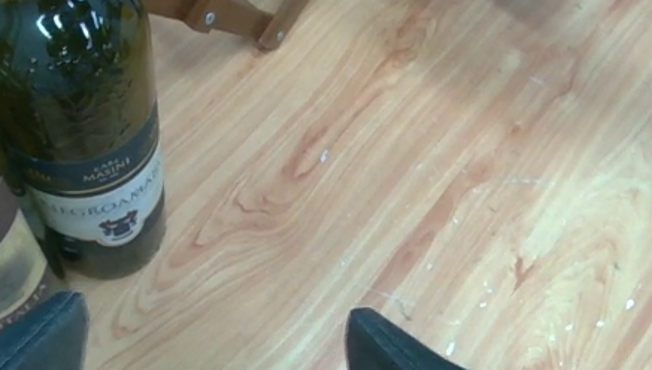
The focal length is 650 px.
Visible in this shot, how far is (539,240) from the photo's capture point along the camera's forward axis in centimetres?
45.6

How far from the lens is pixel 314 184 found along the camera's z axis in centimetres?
44.4

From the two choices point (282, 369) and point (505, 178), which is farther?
point (505, 178)

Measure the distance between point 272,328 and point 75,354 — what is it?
26.1cm

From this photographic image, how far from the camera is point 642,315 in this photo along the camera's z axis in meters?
0.442

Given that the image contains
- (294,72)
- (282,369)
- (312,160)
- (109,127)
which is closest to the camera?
(109,127)

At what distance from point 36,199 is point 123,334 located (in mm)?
117

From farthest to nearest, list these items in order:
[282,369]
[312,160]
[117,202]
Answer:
[312,160], [282,369], [117,202]

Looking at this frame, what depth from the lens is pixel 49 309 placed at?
124mm

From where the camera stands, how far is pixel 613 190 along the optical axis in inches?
19.18

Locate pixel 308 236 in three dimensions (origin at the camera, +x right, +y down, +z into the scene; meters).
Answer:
(-0.013, 0.034, 0.425)

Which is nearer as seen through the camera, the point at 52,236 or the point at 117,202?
the point at 117,202

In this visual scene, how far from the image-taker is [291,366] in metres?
0.381

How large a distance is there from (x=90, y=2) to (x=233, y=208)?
0.219 metres

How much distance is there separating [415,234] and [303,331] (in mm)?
102

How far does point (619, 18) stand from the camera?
57.2cm

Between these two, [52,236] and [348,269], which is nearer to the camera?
[52,236]

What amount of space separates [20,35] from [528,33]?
429 millimetres

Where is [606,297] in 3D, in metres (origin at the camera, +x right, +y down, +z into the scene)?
(0.178, 0.074, 0.444)

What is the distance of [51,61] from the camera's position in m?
0.218

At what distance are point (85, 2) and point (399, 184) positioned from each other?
0.278 m

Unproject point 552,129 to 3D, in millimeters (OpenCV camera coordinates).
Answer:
(161, -39, 504)

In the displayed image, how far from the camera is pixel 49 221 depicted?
0.310 m
